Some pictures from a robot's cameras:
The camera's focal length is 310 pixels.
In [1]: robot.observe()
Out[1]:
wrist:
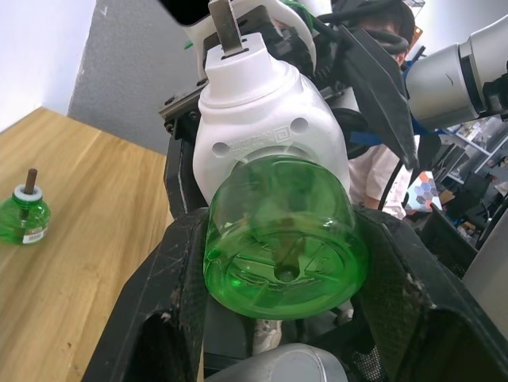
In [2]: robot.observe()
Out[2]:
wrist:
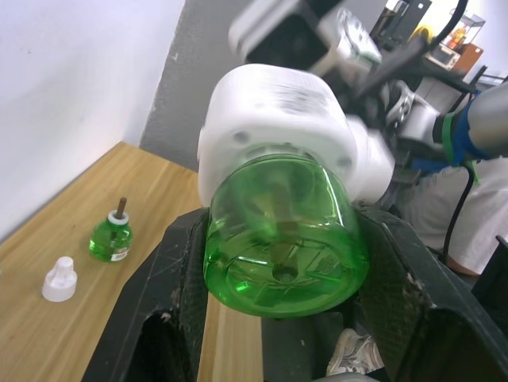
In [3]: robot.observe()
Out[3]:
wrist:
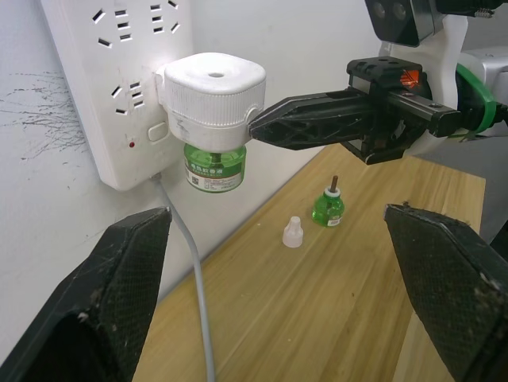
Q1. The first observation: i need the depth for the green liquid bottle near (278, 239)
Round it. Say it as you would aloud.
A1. Eight centimetres

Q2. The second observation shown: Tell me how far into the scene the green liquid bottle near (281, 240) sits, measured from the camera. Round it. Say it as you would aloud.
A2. Seven centimetres

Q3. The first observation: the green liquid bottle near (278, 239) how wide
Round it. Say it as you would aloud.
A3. Four centimetres

